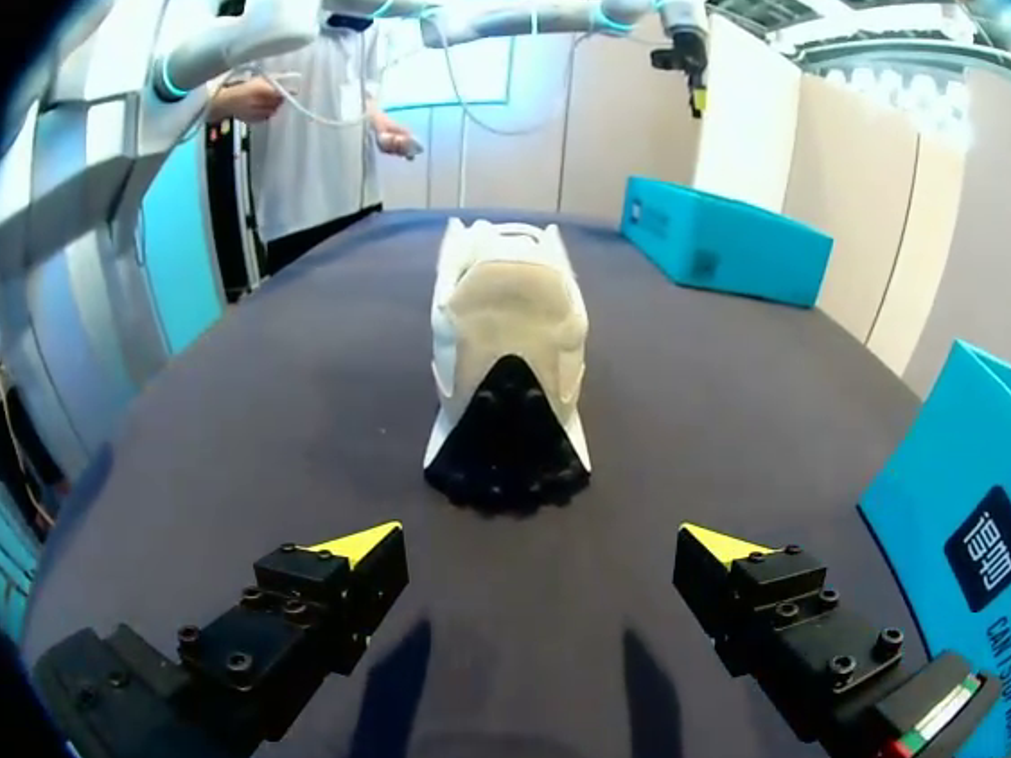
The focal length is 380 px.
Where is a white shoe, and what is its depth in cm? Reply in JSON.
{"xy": [507, 446], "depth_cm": 17.1}
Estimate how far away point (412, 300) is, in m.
0.403
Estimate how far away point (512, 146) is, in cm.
167.2
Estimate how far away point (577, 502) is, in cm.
20.1
